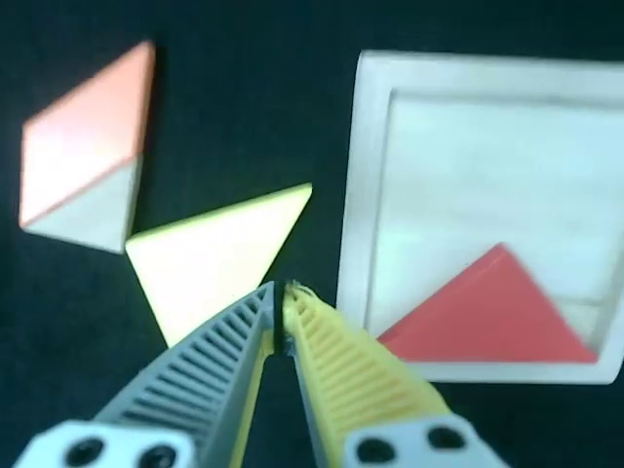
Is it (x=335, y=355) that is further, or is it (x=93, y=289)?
(x=93, y=289)

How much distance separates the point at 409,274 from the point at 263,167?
0.07 m

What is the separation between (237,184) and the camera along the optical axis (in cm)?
15.0

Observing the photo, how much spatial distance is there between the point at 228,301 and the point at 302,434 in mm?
70

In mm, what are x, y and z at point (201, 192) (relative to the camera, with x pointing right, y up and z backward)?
(-34, 12, -150)

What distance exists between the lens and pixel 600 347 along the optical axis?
6.70 inches

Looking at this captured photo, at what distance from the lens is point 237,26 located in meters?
0.13

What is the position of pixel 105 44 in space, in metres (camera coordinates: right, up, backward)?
(-0.059, 0.055, -0.134)

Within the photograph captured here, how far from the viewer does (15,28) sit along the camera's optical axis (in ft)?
0.43

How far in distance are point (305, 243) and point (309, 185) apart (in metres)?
0.02

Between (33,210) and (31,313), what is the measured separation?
0.04 meters

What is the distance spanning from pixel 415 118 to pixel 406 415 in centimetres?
9.4

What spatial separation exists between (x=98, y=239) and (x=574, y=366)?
18.2 cm

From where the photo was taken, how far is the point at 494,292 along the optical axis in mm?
161

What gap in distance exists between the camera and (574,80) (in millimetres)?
137

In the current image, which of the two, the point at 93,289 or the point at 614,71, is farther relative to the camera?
the point at 93,289

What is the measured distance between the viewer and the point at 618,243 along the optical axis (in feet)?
0.51

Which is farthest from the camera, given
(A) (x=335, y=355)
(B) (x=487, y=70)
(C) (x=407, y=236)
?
(C) (x=407, y=236)

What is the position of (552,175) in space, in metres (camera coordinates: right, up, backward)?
(0.084, 0.017, -0.148)

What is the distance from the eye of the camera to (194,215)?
0.503 feet

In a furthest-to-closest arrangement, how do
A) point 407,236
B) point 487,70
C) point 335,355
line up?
point 407,236
point 487,70
point 335,355

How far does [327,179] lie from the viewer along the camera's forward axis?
15.0 cm

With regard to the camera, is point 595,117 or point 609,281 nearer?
point 595,117
